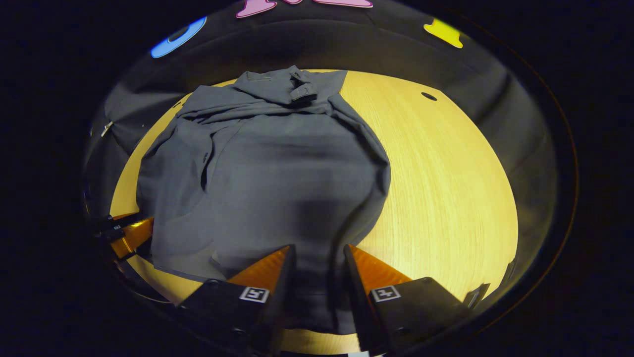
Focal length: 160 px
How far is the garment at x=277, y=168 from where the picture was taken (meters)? 0.180 m
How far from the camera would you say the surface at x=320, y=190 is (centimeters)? 16.9 cm
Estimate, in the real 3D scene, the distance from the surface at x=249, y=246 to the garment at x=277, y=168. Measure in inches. 4.0 in
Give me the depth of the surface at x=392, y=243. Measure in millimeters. 142 mm
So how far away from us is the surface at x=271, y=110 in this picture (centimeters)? 24.1 cm
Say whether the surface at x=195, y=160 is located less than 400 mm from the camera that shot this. yep
